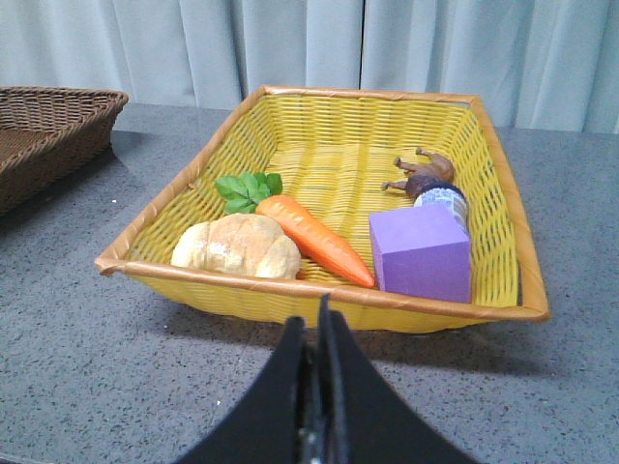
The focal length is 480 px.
Operator: Which one is more distant from the lens: point [195, 418] or point [123, 160]?
Robot: For point [195, 418] versus point [123, 160], the deeper object is point [123, 160].
Operator: So how far away from us is point [119, 343] in this picture?
Robot: Point [119, 343] is at a depth of 13.8 inches.
Operator: closer to camera: point [406, 271] or point [132, 48]?
Robot: Of point [406, 271] and point [132, 48], the one in front from the camera's view is point [406, 271].
Operator: Roughly how far is point [406, 271] from point [132, 48] in the actual scene?
Robot: A straight line from point [406, 271] to point [132, 48] would be 26.2 inches long.
Operator: How much more distant from the viewpoint is point [232, 25] than point [175, 197]?
Robot: How much farther point [232, 25] is than point [175, 197] from the camera: 12.8 inches.
Operator: What's the straight distance from point [195, 418] over to point [123, 160]?
Robot: The straight-line distance between point [195, 418] and point [123, 160] is 16.5 inches.
